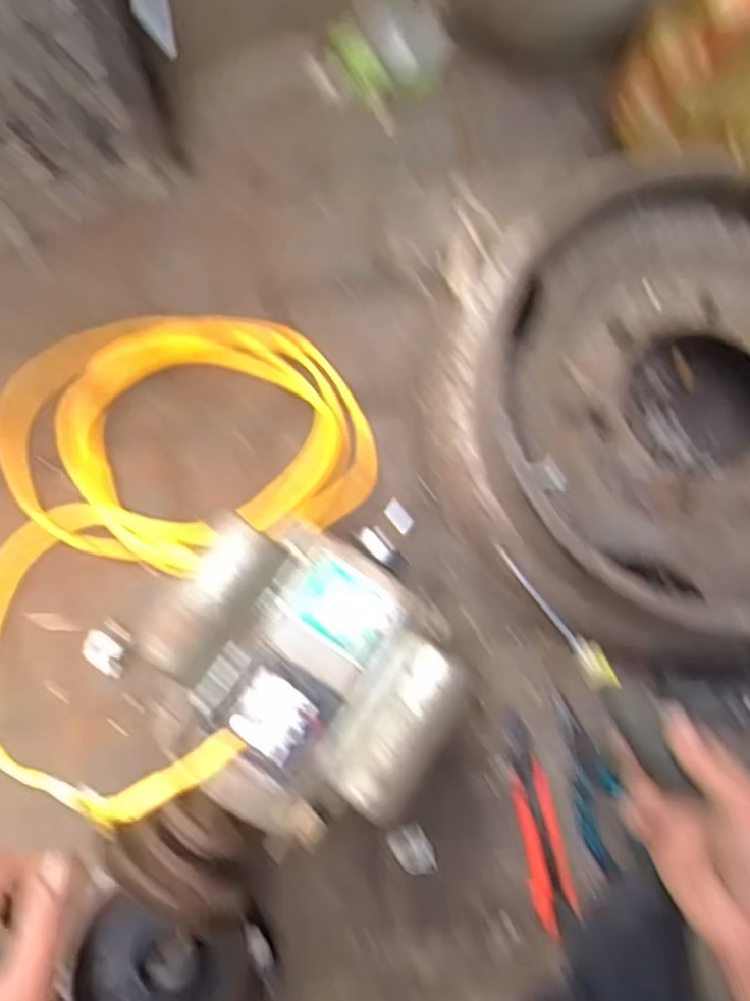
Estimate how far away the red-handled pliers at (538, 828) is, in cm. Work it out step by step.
Edges: (512, 713), (564, 943)
Real span parallel to the image plane ≈ 21.2 cm
Span in pixels = sqrt((564 - 512)^2 + (943 - 713)^2) = 236 px
Focal length ≈ 630 px
Depth = focal length * real span / span in pixels = 630 * 21.2 / 236 = 56.6 cm
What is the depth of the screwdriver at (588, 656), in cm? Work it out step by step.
Edges: (505, 552), (667, 792)
Real span parallel to the image plane ≈ 20.6 cm
Span in pixels = sqrt((667 - 505)^2 + (792 - 552)^2) = 290 px
Depth = focal length * real span / span in pixels = 630 * 20.6 / 290 = 44.8 cm
